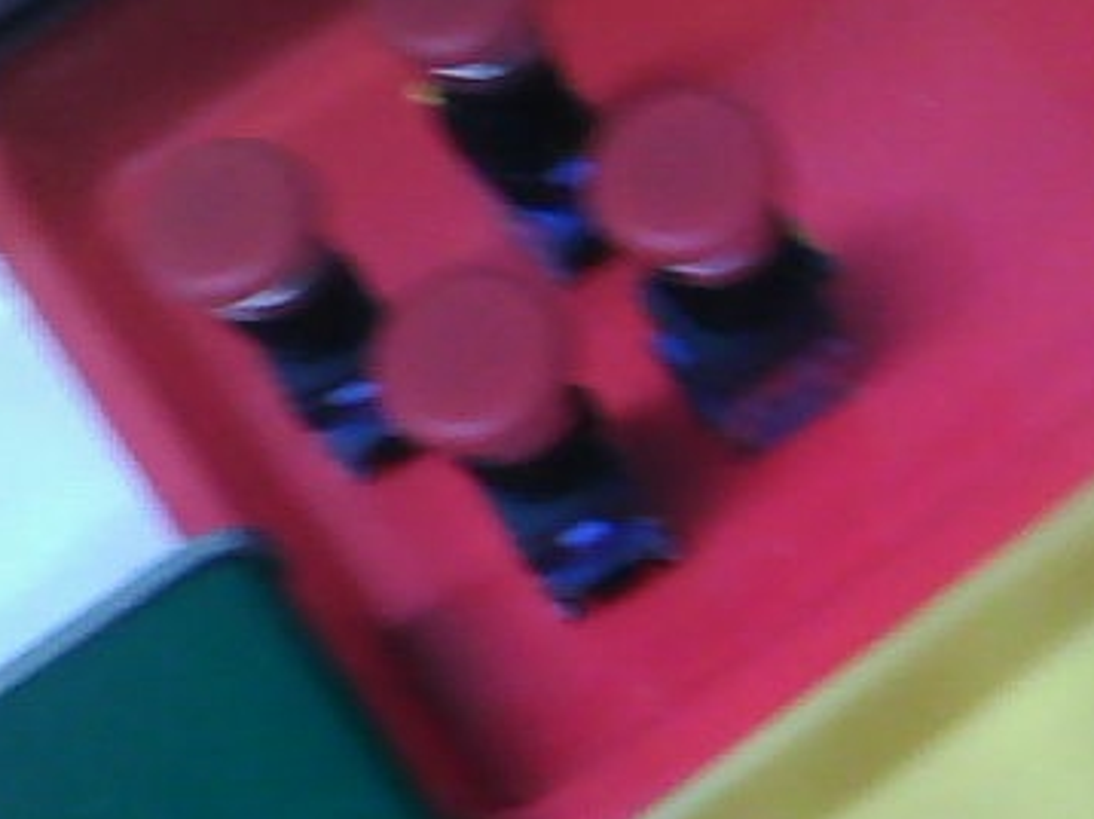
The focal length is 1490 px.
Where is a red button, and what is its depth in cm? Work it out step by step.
Position in the image: (475, 349)
Edge pixels: (377, 366), (566, 366)
Size in pixels = 566 - 377 = 189 px
Physical size ≈ 3.5 cm
Distance = focal length * physical size / size in pixels = 1490 * 3.5 / 189 = 27.6 cm
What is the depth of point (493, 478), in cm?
29.1
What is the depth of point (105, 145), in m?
0.39
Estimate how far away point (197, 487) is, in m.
0.33
